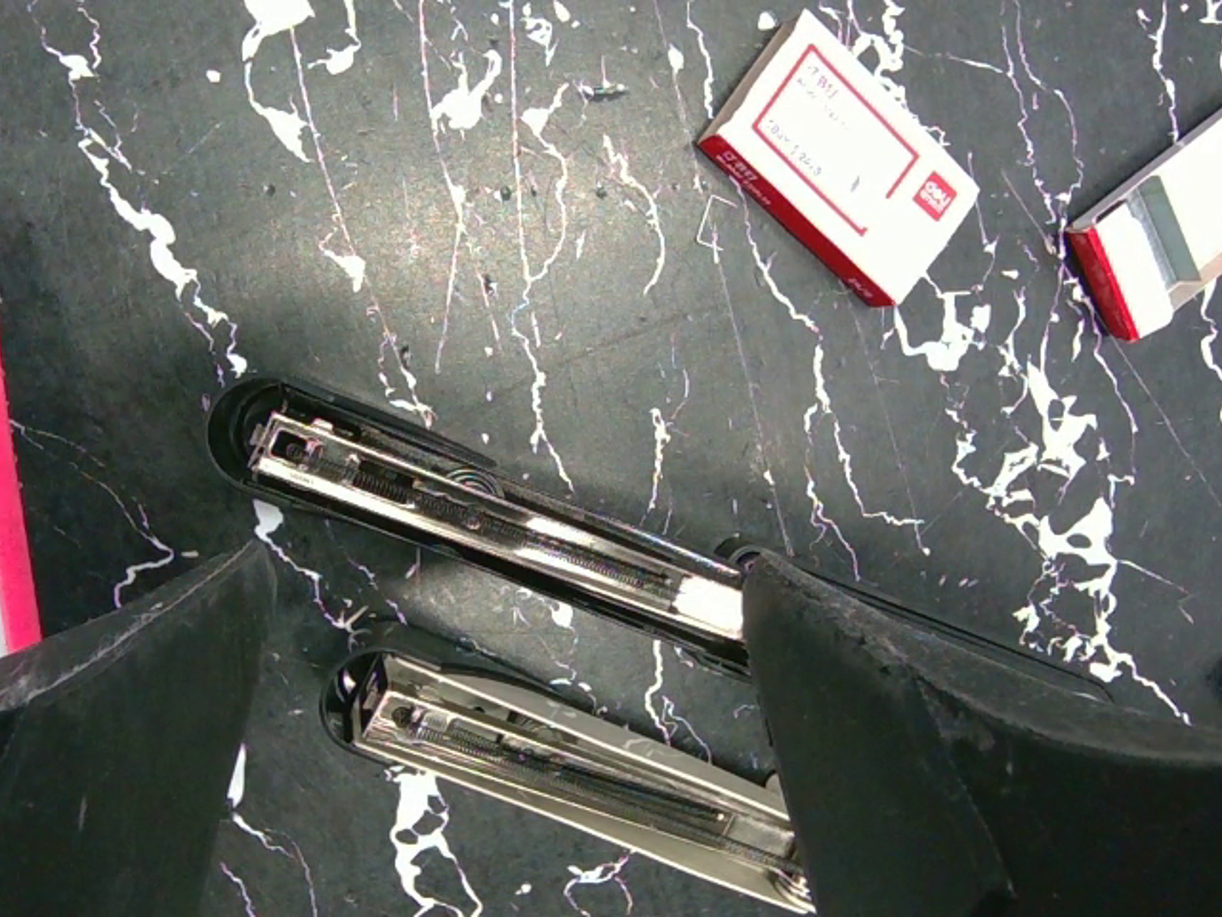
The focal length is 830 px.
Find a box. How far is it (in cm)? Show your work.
Pixel: (812, 138)
Endpoints: (748, 73), (938, 251)
Size in pixels = sqrt((938 - 748)**2 + (251 - 73)**2) = 260 px
Physical size ~ 6.9 cm
Distance = focal length * physical size / size in pixels = 830 * 6.9 / 260 = 22.0 cm
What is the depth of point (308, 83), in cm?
18.8
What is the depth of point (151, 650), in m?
0.10
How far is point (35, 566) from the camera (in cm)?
19.2
